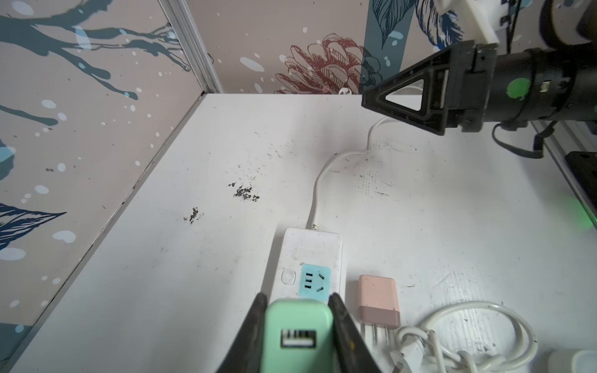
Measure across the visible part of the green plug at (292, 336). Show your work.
Actual size ≈ 2.4 cm
Edge pixels: (263, 336), (332, 336)
Size in the image = 332 - 263 = 69 px
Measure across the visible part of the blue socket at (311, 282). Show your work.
Actual size ≈ 3.5 cm
Edge pixels: (300, 281), (329, 285)
Size in the image = √((329 - 300)² + (285 - 281)²) = 29 px
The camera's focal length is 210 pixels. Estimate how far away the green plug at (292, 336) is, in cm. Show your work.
Depth = focal length · actual size / size in the image = 210 · 2.4 / 69 = 7.3 cm
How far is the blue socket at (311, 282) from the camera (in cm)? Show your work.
Depth = focal length · actual size / size in the image = 210 · 3.5 / 29 = 25.3 cm
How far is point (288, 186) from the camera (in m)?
0.364
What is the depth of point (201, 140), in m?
0.465
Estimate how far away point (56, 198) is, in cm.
32.8
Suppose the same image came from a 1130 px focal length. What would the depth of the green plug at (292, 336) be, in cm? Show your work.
Depth = focal length · actual size / size in the image = 1130 · 2.4 / 69 = 39.3 cm
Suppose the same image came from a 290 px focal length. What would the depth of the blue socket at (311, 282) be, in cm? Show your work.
Depth = focal length · actual size / size in the image = 290 · 3.5 / 29 = 35.0 cm
